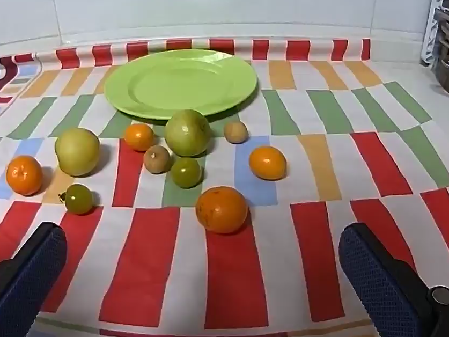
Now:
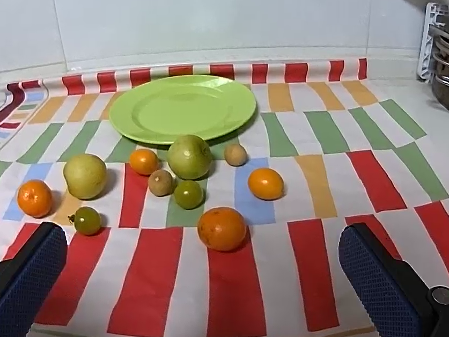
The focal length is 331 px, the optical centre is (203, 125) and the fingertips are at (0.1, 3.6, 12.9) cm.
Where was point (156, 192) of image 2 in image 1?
[152, 170]
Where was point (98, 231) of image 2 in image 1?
[90, 210]
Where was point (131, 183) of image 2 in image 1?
[126, 159]
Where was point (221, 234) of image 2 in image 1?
[221, 215]
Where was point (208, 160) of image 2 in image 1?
[207, 136]
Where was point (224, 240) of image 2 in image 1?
[224, 222]
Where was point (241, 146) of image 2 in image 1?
[242, 122]
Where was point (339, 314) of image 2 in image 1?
[345, 304]
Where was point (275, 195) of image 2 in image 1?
[278, 175]
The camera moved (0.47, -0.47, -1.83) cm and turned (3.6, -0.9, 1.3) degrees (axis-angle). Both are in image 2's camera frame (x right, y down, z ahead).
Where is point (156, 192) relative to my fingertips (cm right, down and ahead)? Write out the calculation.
Match in image 1: (152, 170)
Lens distortion: small
With the camera's turn undone = (152, 170) rotated by (-3.6, 0.9, -1.3) degrees = (158, 192)
Disparity in x = 158 - 156 = 2 px, too small to triangulate
Estimated depth ~ 33.9 cm
Right of the camera ~ -4.9 cm
Down from the camera ~ 7.0 cm
Offset = (right, down, depth) - fingertips = (-4.9, 7.0, 33.9) - (0.1, 3.6, 12.9) = (-5.0, 3.4, 21.0) cm
If I closed now, would that point be between the fingertips? no
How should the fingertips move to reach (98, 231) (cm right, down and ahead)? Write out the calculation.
Match in image 1: (90, 210)
Lens distortion: too large to triangulate
Estimated depth ~ 30.4 cm
Right of the camera ~ -10.4 cm
Down from the camera ~ 10.5 cm
Offset = (right, down, depth) - fingertips = (-10.4, 10.5, 30.4) - (0.1, 3.6, 12.9) = (-10.5, 6.9, 17.5) cm
If I closed now, would that point be between the fingertips? no
